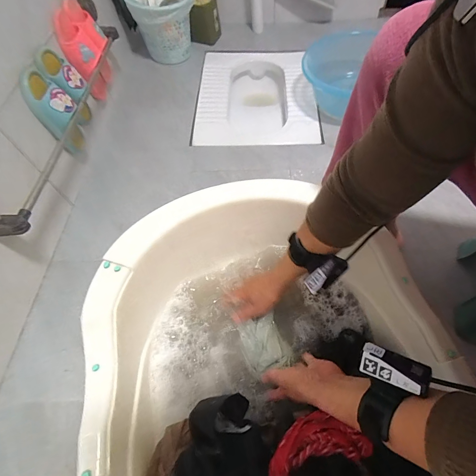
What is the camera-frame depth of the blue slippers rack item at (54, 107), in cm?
74.2
